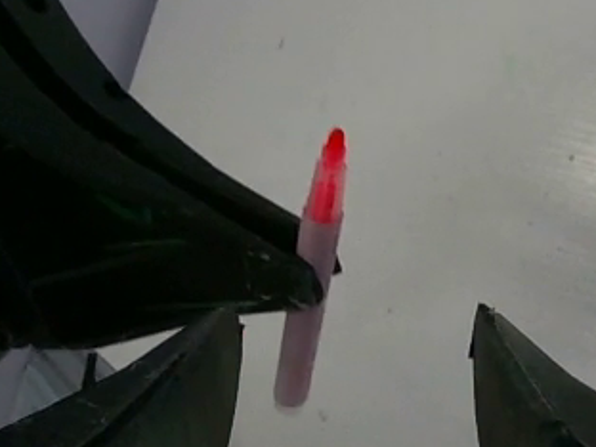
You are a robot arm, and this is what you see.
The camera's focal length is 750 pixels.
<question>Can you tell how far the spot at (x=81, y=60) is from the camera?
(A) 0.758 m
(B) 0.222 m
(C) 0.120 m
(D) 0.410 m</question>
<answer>B</answer>
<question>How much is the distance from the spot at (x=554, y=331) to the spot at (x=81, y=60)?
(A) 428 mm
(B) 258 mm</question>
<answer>B</answer>
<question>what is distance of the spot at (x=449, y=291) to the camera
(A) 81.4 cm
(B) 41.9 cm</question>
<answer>B</answer>
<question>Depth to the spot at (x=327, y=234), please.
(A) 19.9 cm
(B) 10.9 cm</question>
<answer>A</answer>
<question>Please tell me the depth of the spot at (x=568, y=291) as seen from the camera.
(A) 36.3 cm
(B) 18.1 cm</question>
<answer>A</answer>
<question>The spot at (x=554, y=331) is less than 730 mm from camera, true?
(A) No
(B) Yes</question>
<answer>B</answer>
